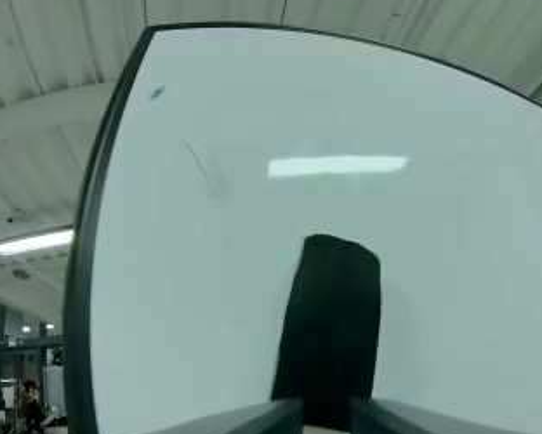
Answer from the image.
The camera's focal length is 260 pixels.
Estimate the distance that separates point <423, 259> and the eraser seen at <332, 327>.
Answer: About 9.9 centimeters.
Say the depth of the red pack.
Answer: Not visible.
